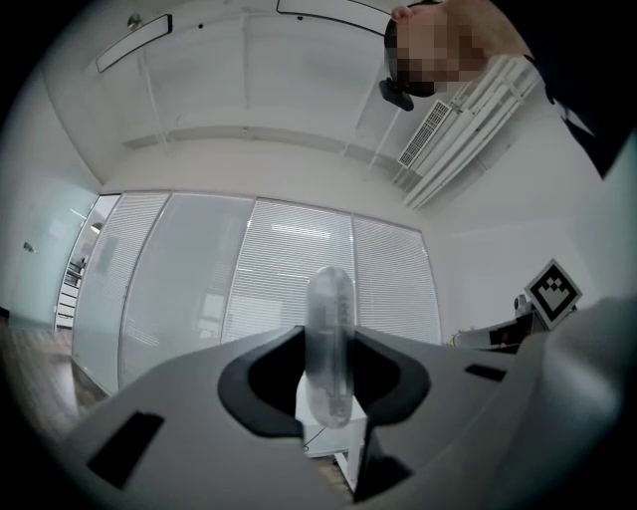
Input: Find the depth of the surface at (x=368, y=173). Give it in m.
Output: approximately 1.8 m
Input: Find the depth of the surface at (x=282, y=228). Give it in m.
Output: approximately 1.3 m
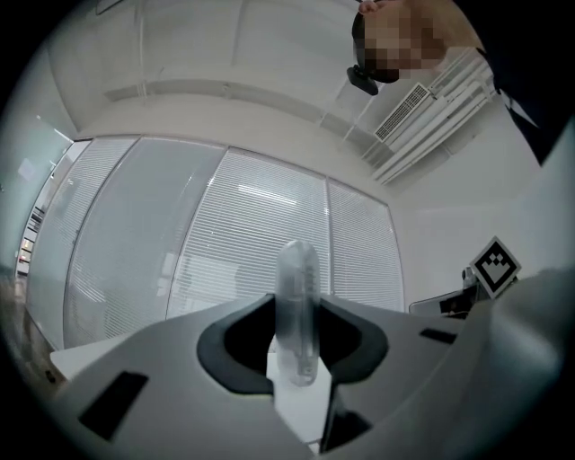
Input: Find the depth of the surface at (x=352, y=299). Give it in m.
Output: approximately 1.0 m
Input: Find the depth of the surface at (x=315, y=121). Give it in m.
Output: approximately 1.7 m
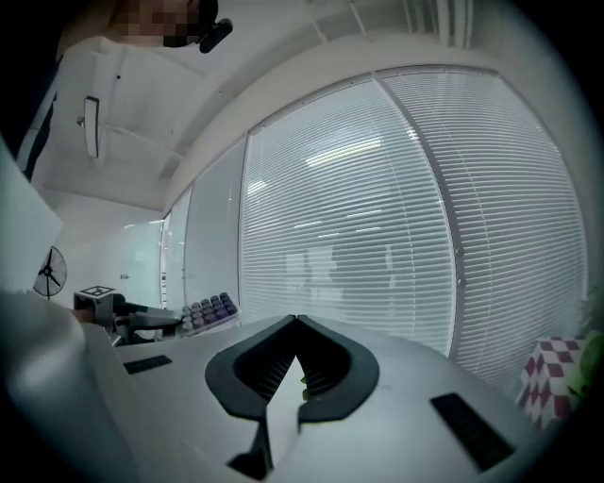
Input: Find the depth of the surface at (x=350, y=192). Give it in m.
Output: approximately 0.6 m
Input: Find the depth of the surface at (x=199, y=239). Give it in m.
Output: approximately 1.1 m
